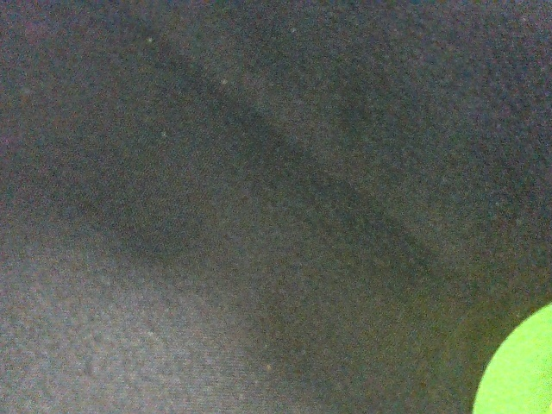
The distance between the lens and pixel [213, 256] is 111 mm.
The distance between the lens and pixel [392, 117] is 110 mm.
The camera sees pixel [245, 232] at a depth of 111 mm.
